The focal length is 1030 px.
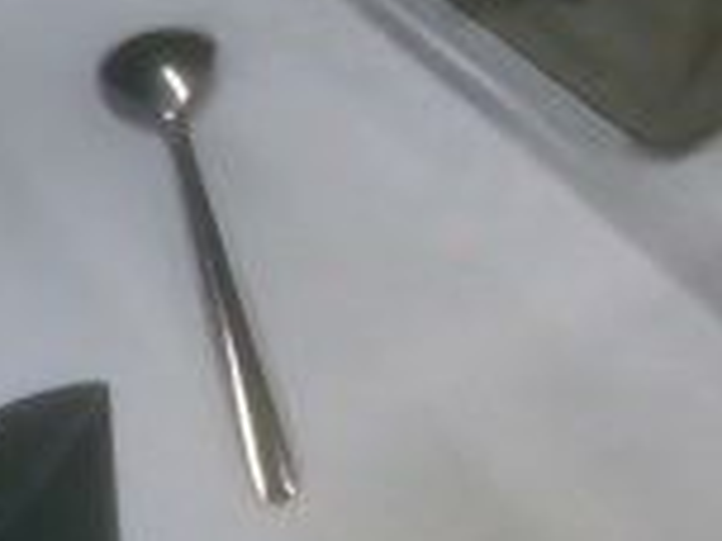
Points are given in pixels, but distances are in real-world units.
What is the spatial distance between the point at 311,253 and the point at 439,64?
8.1 centimetres

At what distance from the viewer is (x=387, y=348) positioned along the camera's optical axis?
24.8cm

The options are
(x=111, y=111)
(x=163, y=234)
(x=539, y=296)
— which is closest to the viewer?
(x=539, y=296)

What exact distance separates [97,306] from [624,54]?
0.15 m

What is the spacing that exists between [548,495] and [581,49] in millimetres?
128

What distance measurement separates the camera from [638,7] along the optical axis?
0.840 ft

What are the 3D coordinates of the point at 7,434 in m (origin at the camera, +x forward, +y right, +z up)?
(0.085, -0.029, -0.014)

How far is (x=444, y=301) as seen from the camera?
256 millimetres

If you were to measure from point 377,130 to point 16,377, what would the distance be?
121mm

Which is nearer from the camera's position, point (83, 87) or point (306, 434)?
point (306, 434)

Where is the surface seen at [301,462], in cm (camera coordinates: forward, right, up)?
(22.9, -1.3, -4.3)

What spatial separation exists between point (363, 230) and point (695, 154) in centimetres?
9.1

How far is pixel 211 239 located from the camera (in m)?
0.28

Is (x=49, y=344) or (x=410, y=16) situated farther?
(x=410, y=16)

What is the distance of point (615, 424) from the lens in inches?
8.93

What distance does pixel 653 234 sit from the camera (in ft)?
0.86

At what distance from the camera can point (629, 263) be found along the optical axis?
257mm

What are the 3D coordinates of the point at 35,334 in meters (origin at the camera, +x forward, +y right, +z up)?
(0.263, -0.083, -0.017)

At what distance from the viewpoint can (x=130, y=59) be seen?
1.071 feet

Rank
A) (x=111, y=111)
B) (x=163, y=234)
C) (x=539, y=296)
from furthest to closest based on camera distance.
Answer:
1. (x=111, y=111)
2. (x=163, y=234)
3. (x=539, y=296)

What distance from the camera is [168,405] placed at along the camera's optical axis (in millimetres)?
243

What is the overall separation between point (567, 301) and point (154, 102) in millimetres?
142

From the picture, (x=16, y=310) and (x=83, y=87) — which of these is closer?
(x=16, y=310)
